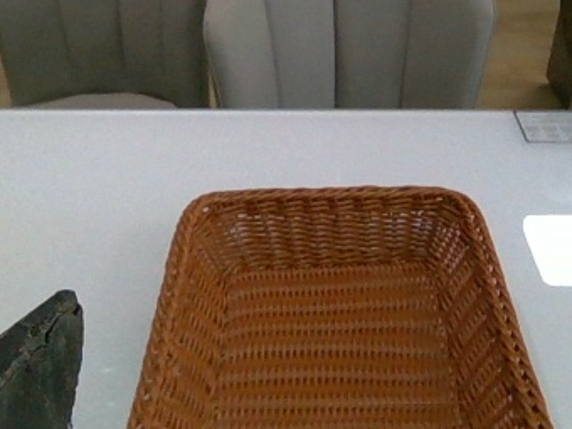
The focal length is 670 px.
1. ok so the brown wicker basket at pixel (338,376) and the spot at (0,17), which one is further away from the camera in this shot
The spot at (0,17) sits farther back.
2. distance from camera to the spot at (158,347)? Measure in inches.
Estimated at 17.5 in.
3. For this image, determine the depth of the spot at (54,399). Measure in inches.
Maybe 3.6 in.
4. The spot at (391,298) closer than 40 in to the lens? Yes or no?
Yes
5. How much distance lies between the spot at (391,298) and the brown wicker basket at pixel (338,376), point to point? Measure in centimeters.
The distance is about 8.8 cm.
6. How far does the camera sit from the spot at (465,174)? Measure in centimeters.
Its depth is about 71.2 cm.
